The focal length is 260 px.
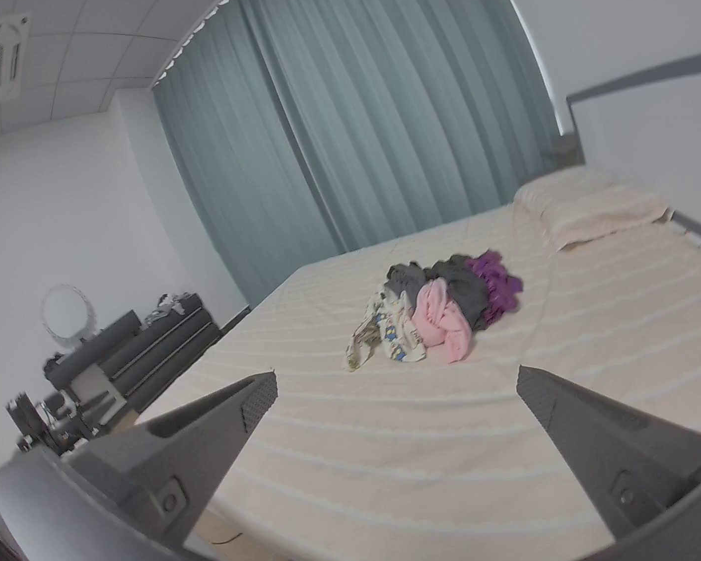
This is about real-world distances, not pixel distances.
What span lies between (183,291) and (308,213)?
1718mm

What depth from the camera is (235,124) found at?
1.938 m

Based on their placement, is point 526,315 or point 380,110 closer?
point 526,315

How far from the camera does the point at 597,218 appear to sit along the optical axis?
53.5 centimetres

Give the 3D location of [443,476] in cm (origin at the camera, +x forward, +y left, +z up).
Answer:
(32.0, -12.5, -29.6)

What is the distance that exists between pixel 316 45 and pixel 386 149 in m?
0.932

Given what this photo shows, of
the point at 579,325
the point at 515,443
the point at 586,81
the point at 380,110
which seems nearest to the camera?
the point at 515,443

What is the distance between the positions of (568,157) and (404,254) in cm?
106.8

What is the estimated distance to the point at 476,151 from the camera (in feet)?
4.444

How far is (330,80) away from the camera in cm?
146.4

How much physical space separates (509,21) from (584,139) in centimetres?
90.2

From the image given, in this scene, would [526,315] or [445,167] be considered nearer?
[526,315]

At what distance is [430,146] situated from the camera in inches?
57.28

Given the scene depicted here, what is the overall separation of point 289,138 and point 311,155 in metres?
0.250

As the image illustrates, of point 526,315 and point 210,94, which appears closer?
point 526,315

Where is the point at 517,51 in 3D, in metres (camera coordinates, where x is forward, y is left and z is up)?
(0.949, -0.953, 1.346)

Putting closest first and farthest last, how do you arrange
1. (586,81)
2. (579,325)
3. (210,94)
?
1. (579,325)
2. (586,81)
3. (210,94)

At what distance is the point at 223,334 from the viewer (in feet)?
9.050

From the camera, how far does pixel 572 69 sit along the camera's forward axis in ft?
2.116

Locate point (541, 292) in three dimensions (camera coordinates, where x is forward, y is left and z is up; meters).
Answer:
(0.524, -0.462, -0.041)

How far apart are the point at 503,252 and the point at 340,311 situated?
636 millimetres

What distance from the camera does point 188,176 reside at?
247.2 cm

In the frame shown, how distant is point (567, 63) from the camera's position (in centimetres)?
65.7
